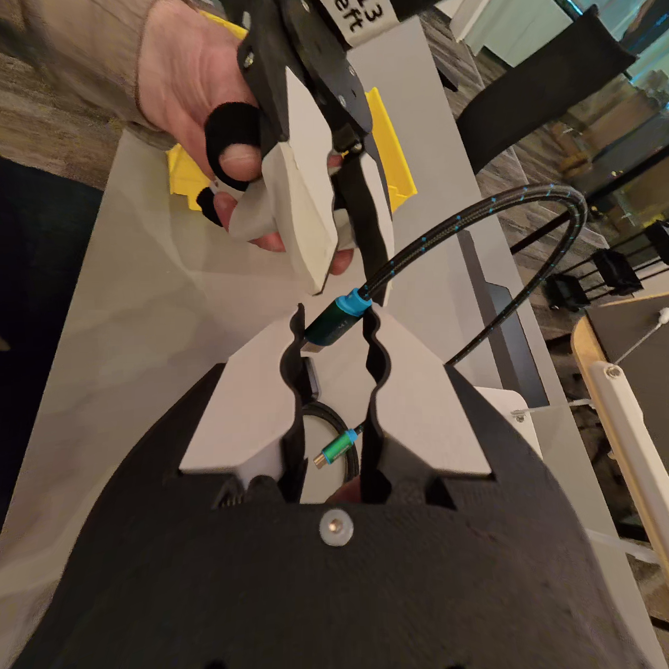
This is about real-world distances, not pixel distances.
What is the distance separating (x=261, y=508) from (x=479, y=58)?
584.0cm

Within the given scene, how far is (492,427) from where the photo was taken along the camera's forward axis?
0.073 metres

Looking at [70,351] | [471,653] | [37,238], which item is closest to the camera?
[471,653]

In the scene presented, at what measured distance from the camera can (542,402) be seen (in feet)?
1.666

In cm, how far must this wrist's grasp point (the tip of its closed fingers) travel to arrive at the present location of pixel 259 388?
7.9

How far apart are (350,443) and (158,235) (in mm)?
301

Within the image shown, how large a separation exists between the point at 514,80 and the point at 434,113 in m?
0.506

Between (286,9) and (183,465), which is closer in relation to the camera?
(183,465)

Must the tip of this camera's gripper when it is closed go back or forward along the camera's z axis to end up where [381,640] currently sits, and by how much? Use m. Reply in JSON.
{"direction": "back", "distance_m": 0.115}

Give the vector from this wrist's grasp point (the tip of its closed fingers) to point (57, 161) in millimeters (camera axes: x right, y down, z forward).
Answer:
(-958, -582, 817)

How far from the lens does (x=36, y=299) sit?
0.276m

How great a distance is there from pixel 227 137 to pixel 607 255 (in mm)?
2639

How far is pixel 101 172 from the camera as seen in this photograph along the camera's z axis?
1.027m

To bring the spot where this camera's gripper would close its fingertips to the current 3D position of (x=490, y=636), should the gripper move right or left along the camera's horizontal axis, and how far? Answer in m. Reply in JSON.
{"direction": "right", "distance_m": 0.021}

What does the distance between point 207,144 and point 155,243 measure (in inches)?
8.63

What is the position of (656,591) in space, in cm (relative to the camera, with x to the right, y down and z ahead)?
(171.7, 136.8, 149.6)

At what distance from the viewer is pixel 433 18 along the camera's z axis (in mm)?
3597

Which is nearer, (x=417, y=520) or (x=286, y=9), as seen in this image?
(x=417, y=520)

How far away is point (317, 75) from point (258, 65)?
37 millimetres

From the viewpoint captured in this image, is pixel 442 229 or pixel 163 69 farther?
pixel 163 69

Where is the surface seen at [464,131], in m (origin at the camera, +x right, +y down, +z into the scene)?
(0.518, -0.809, 1.117)

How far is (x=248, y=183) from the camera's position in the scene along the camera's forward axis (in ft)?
0.458

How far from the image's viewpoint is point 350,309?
0.413 ft

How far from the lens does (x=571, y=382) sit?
6.173 feet

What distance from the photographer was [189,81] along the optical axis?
148mm

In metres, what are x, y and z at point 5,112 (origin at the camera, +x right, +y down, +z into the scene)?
(-1.116, -0.754, 0.951)

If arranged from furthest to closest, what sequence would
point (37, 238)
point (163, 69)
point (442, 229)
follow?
point (37, 238)
point (163, 69)
point (442, 229)
